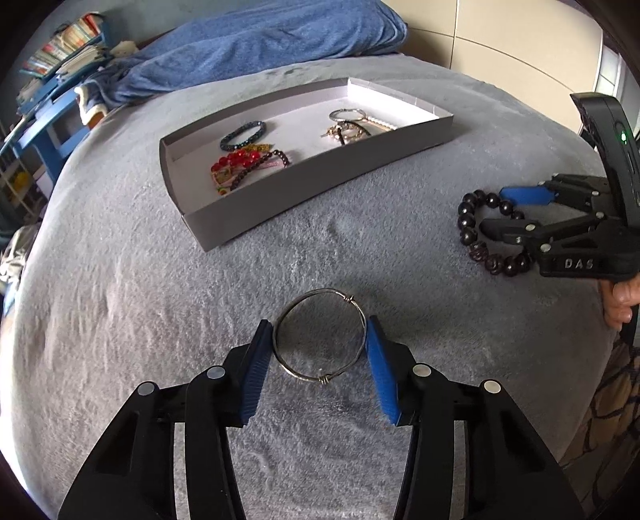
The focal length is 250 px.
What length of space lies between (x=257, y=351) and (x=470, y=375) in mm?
105

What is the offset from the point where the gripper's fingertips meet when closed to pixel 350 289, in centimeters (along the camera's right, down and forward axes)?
(1.7, -2.1, 0.6)

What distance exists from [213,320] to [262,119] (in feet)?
0.894

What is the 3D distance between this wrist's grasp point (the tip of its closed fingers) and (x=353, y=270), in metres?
0.039

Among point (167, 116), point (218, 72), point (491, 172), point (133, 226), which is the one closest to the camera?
point (133, 226)

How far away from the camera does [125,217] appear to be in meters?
0.192

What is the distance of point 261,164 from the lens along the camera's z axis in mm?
216

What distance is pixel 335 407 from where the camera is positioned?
0.100 metres

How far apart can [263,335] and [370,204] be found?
0.121 metres

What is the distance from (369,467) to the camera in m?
0.080

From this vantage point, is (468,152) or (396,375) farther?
(468,152)

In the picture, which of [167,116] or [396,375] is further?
[167,116]

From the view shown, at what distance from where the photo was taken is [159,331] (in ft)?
0.409

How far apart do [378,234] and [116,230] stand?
0.801 feet

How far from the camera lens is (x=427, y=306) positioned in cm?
12.7

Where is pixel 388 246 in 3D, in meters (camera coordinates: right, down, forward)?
(0.044, -0.012, 0.153)

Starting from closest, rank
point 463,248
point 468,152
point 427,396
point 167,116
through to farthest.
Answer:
point 427,396, point 463,248, point 468,152, point 167,116

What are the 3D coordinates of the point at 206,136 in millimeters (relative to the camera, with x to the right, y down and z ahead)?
(-141, -158, 252)

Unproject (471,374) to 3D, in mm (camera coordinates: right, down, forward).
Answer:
(78, 56, 100)

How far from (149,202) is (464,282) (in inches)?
11.12

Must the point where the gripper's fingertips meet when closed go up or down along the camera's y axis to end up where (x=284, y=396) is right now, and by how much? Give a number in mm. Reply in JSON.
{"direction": "down", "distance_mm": 27}

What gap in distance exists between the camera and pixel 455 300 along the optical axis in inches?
5.01

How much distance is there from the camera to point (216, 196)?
19.1 centimetres

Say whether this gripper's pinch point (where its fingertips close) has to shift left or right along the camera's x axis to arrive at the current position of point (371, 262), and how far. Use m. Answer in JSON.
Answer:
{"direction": "right", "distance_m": 0.031}

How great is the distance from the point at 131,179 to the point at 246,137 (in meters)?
0.165

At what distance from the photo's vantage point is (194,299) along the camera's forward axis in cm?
13.8

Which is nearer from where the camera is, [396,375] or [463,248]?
[396,375]
